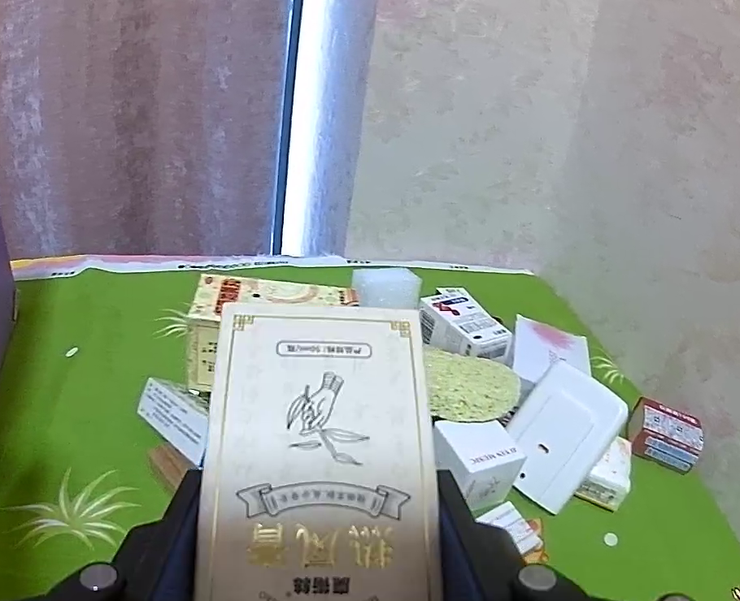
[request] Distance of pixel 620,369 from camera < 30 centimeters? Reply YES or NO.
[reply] NO
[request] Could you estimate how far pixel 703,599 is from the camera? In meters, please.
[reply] 0.236 meters
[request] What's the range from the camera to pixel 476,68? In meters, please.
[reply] 0.454 meters
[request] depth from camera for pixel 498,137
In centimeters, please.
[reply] 49.9 centimeters
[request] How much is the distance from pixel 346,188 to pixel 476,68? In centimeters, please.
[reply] 18.9 centimeters
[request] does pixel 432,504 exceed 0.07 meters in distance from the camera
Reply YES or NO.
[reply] YES
